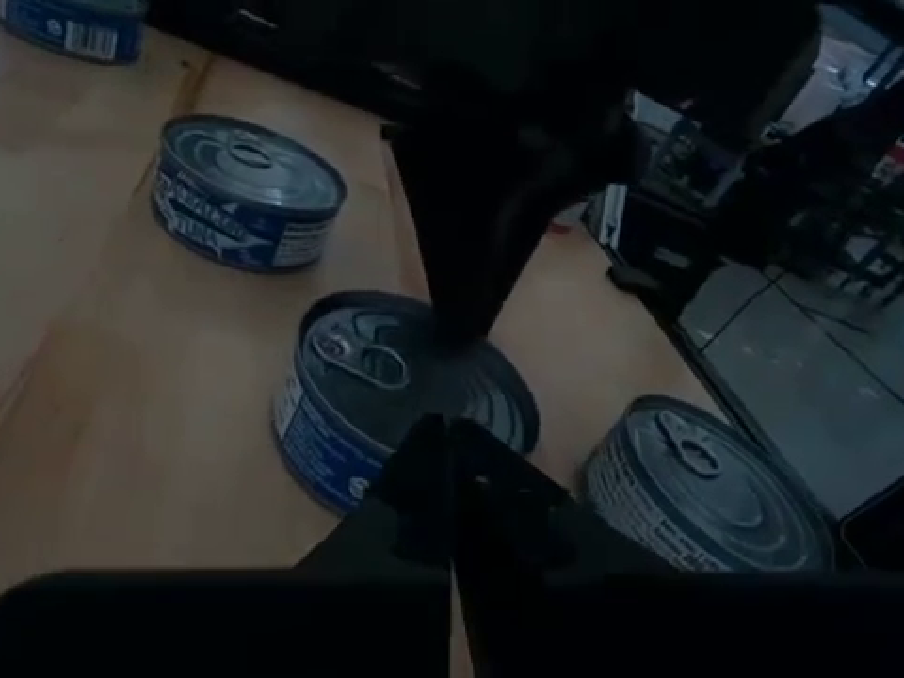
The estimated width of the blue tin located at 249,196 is 8 centimetres.
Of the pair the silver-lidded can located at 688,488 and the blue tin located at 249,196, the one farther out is the blue tin.
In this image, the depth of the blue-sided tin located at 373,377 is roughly 19 centimetres.
